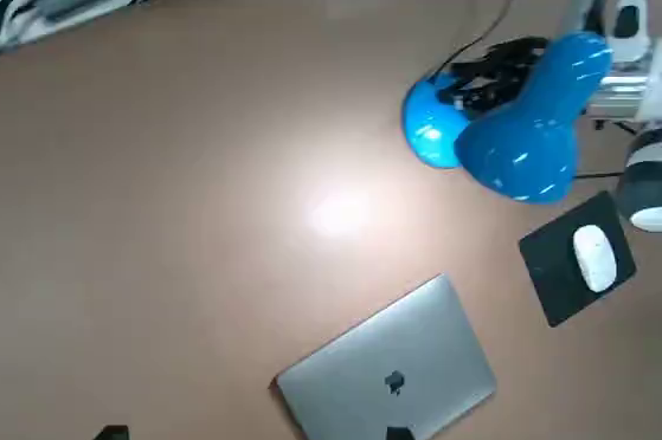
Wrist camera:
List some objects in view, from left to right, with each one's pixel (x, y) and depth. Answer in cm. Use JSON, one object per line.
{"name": "blue desk lamp", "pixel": [525, 148], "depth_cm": 39.7}
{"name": "black mouse pad", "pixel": [557, 279], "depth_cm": 75.4}
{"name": "white computer mouse", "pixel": [597, 263], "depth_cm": 76.0}

